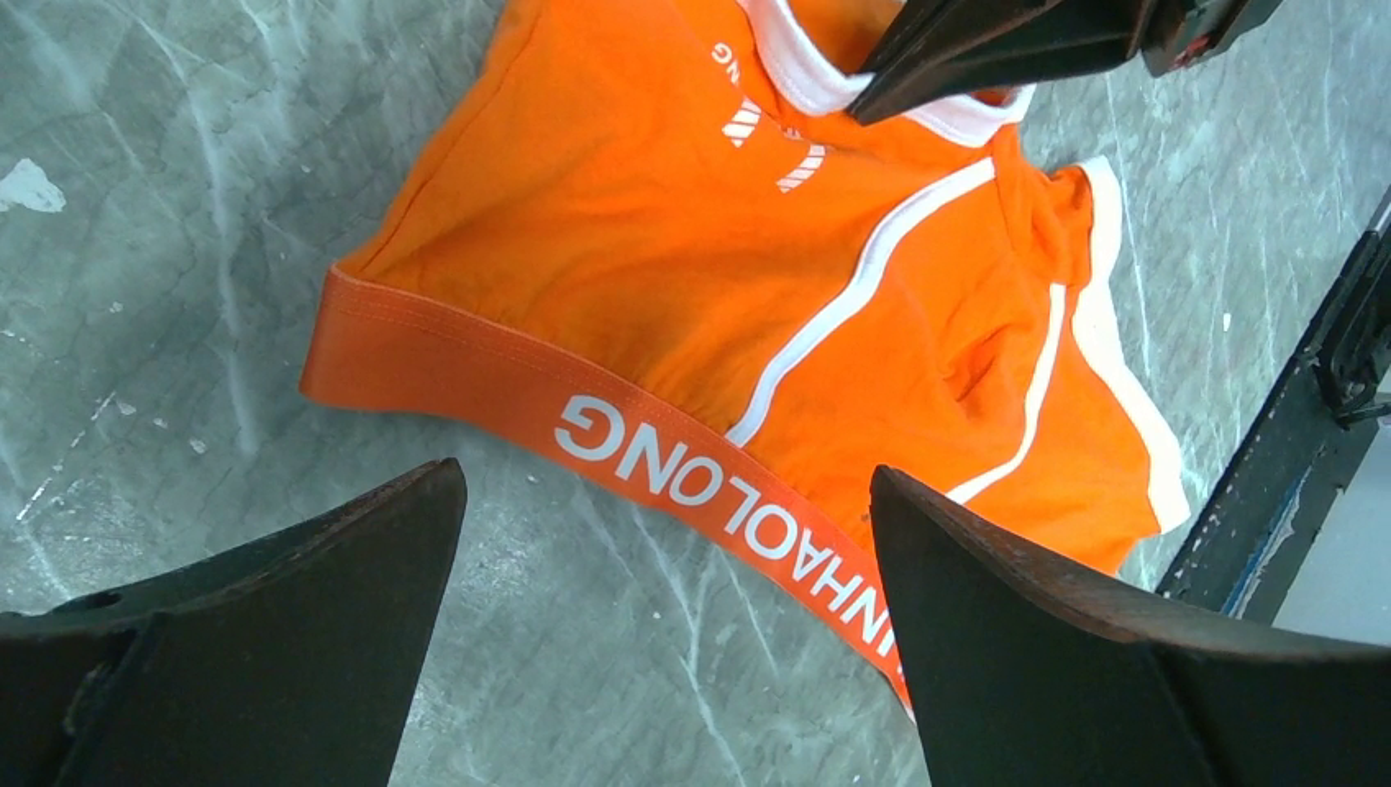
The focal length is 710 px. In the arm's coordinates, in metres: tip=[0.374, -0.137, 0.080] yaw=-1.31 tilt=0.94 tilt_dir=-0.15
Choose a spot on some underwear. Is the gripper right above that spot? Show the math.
Underwear: pixel (745, 299)
Spot straight below the gripper: (575, 450)
Offset right in the image ~ 0.051 m
Offset up in the image ~ 0.044 m
Image right, in the arm's axes = (cos(yaw), sin(yaw)) = (cos(-1.31), sin(-1.31)) = (0.258, -0.966)
Image up, in the arm's axes = (-sin(yaw), cos(yaw)) = (0.966, 0.258)
Move = offset right * image right + offset up * image up = 0.051 * (0.258, -0.966) + 0.044 * (0.966, 0.258) = (0.056, -0.038) m
Goal = tip + move = (0.374, -0.137) + (0.056, -0.038) = (0.430, -0.175) m
Length of the move = sqrt(0.056**2 + (-0.038)**2) = 0.068 m
Lined up (within 0.02 m)? 0.068 >= 0.02, so no
